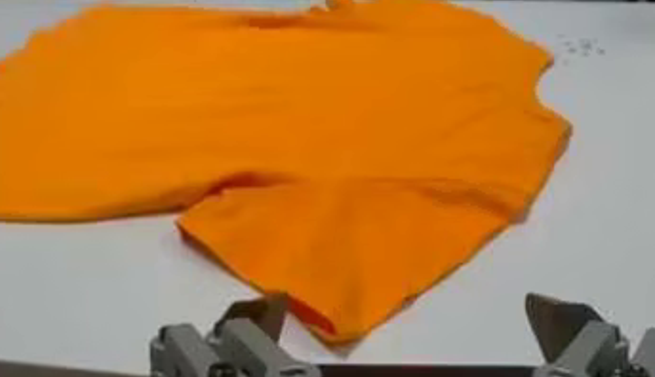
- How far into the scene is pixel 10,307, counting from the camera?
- approx. 34.7 cm
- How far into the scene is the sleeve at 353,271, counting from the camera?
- approx. 34.2 cm
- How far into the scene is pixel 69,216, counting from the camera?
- approx. 40.9 cm
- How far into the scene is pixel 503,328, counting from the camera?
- approx. 30.5 cm
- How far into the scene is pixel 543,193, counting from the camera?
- approx. 39.9 cm
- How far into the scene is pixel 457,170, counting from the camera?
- approx. 41.9 cm
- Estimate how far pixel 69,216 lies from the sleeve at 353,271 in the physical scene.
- approx. 19.1 cm
